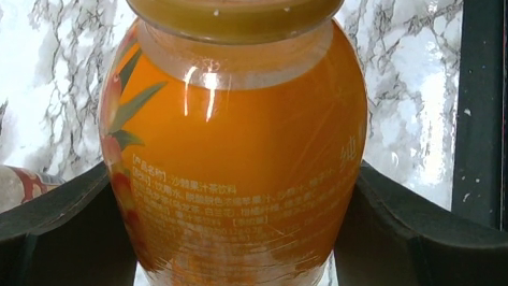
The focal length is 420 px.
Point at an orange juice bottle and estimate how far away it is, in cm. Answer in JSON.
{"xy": [235, 109], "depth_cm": 7.0}
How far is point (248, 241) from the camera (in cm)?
8.3
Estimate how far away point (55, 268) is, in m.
0.076
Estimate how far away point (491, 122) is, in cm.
31.6
